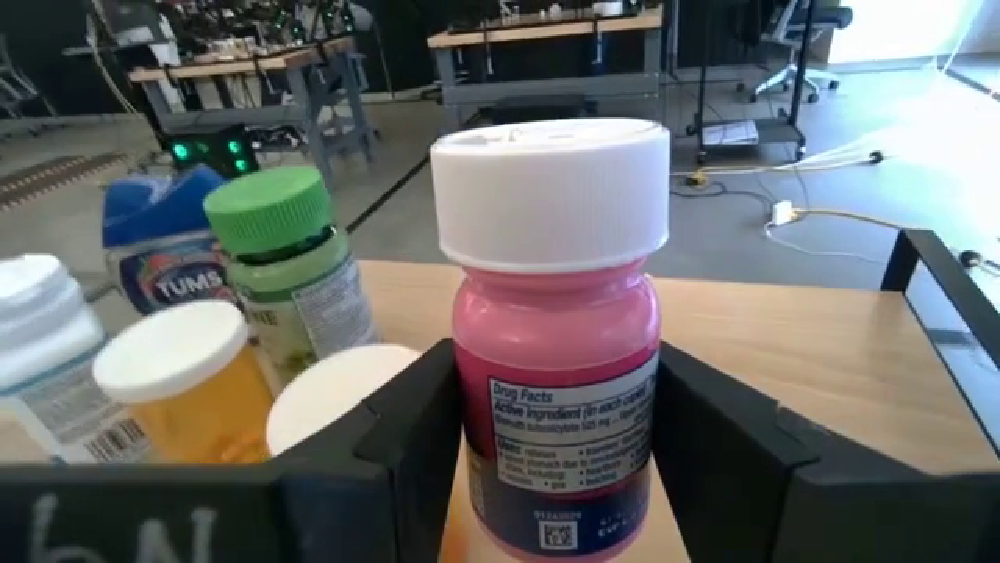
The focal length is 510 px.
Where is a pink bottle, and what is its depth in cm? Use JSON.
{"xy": [550, 188], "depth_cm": 6.8}
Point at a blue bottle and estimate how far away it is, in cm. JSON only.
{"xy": [164, 257], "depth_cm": 23.2}
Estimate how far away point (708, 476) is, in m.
0.07
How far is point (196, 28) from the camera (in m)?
3.22
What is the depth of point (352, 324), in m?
0.21
